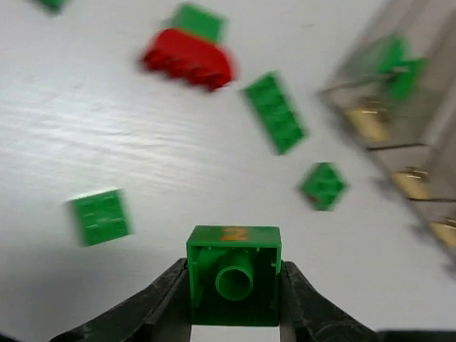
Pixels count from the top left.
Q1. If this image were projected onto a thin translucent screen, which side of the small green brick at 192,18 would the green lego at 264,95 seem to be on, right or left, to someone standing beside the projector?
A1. right

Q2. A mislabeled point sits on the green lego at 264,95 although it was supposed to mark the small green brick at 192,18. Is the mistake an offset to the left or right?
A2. right

